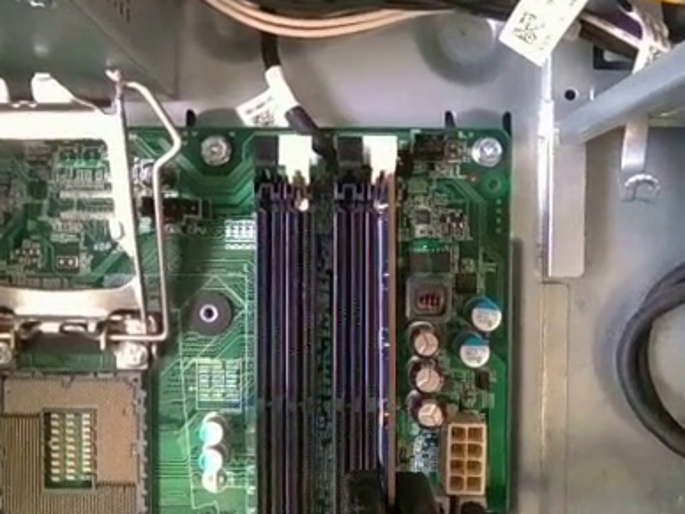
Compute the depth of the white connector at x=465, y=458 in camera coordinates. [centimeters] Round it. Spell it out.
Eighteen centimetres
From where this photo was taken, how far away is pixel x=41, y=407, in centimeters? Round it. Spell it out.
Eighteen centimetres
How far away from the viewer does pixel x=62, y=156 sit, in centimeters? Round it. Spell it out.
Nineteen centimetres
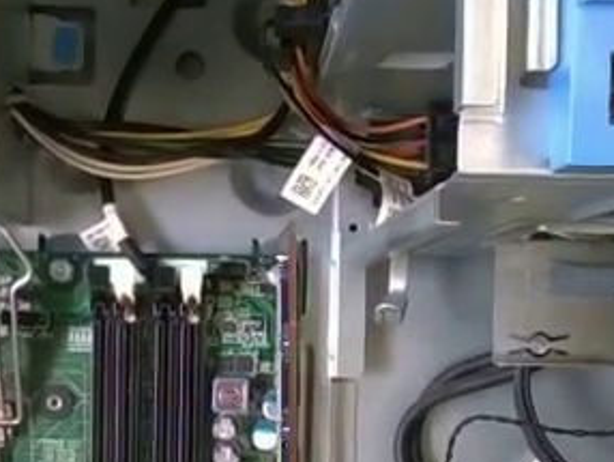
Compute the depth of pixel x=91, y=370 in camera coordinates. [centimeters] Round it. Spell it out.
Twenty-seven centimetres
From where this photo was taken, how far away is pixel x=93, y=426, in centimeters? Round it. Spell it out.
Twenty-six centimetres
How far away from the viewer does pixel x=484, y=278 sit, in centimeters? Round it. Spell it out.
Thirty centimetres
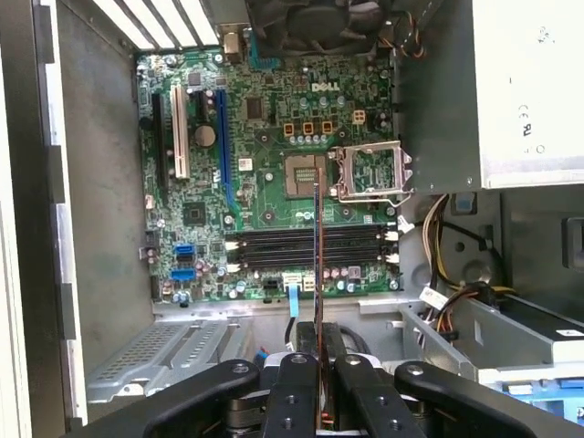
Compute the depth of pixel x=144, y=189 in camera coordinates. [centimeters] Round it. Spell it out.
Thirty-five centimetres
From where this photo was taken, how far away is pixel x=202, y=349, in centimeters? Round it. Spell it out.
Twenty-eight centimetres
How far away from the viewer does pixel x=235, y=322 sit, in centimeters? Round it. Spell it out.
Thirty-five centimetres
